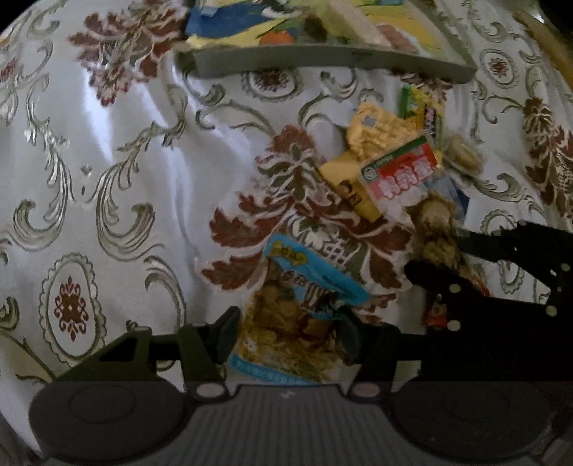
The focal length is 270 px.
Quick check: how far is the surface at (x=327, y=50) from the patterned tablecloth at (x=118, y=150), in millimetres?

Roughly 208 millimetres.

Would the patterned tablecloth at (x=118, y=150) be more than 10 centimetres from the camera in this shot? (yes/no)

yes

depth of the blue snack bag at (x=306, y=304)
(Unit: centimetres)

I'd estimate 13.7 centimetres.

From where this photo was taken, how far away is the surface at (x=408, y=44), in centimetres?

It's roughly 22.8 centimetres from the lens.

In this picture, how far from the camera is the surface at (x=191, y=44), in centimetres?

The depth is 17.8 centimetres.

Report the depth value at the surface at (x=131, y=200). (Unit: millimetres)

167 millimetres or so.

